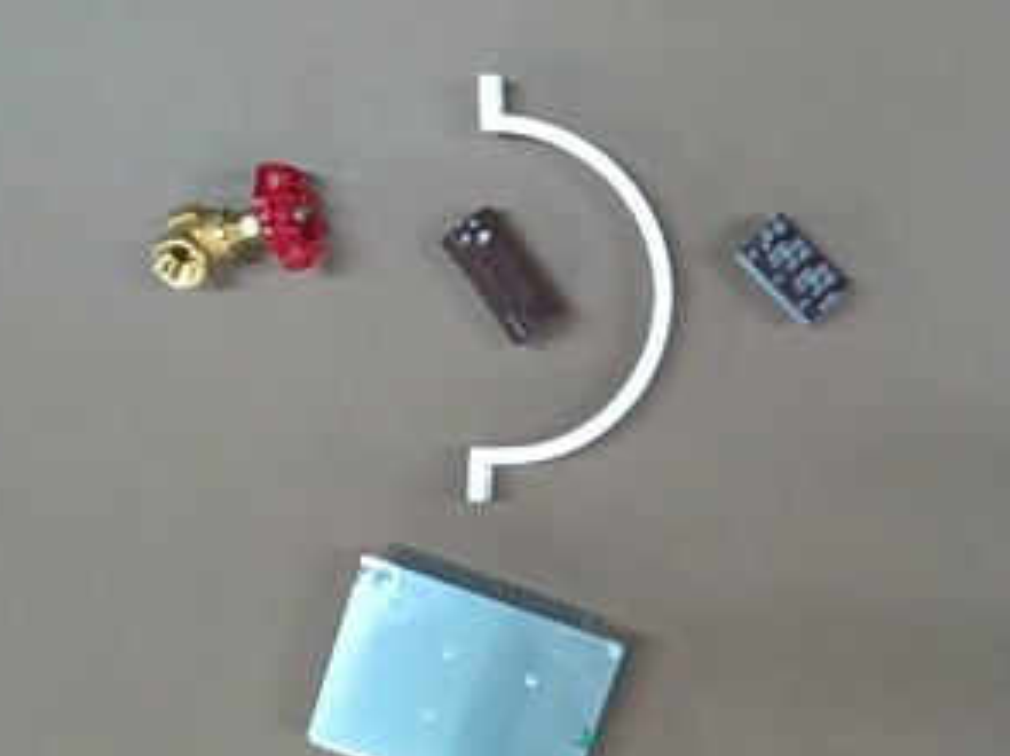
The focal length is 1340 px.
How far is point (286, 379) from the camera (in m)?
0.651
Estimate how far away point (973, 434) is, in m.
0.633
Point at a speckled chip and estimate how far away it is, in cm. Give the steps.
Location: (784, 262)
Endpoints: (755, 233), (831, 308)
Span in the image = sqrt((831 - 755)**2 + (308 - 233)**2) = 107 px
Real span ~ 4.9 cm
Depth = focal length * real span / span in the image = 1340 * 4.9 / 107 = 61.4 cm
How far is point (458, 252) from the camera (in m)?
0.615
